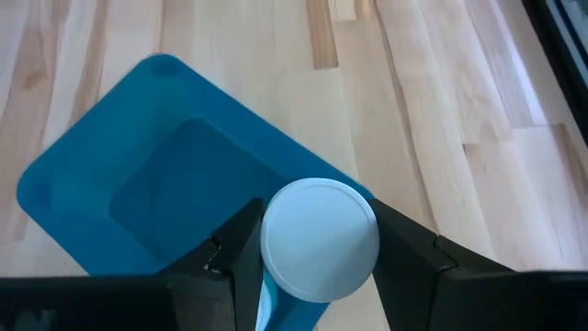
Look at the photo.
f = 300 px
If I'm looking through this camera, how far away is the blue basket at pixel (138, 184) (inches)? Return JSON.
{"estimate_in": 9.4}
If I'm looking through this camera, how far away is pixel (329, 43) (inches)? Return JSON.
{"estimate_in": 11.0}
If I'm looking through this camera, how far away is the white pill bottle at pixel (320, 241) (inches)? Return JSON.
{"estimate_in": 3.4}
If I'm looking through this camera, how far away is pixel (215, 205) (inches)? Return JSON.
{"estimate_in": 9.2}
